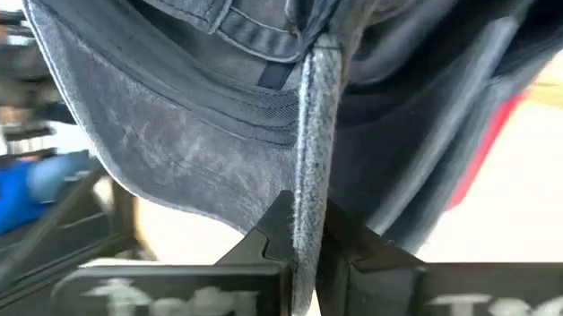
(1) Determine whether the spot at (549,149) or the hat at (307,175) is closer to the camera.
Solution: the hat at (307,175)
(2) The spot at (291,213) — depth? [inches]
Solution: About 3.3 in from the camera.
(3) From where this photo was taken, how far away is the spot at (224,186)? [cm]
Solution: About 15.6 cm from the camera.
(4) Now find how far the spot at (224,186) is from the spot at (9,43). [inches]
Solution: I'd say 15.5 in.
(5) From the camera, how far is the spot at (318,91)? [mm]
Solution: I'd estimate 61 mm.
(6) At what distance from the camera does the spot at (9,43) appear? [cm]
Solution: Its depth is about 35.2 cm.
